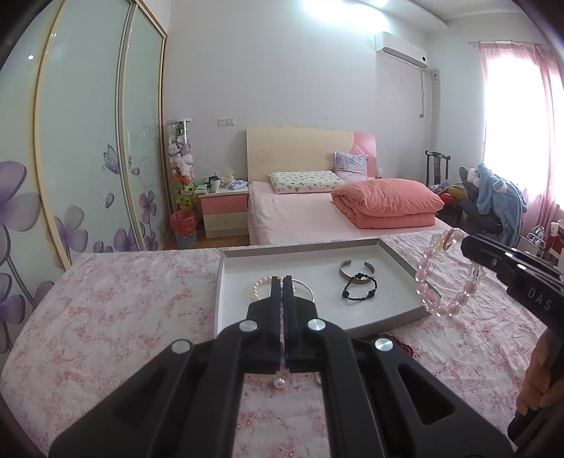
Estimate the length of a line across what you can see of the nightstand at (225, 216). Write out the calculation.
True size ≈ 46.5 cm
Endpoints: (222, 188), (227, 236)
Size in pixels = √((227 - 222)² + (236 - 188)²) = 48 px
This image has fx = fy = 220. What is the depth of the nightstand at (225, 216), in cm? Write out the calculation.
Depth = focal length · true size / size in pixels = 220 · 46.5 / 48 = 213.1 cm
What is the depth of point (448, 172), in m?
2.206
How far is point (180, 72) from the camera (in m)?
1.613
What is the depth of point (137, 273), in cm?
36.2
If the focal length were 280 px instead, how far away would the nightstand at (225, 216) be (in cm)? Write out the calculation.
Depth = focal length · true size / size in pixels = 280 · 46.5 / 48 = 271.2 cm
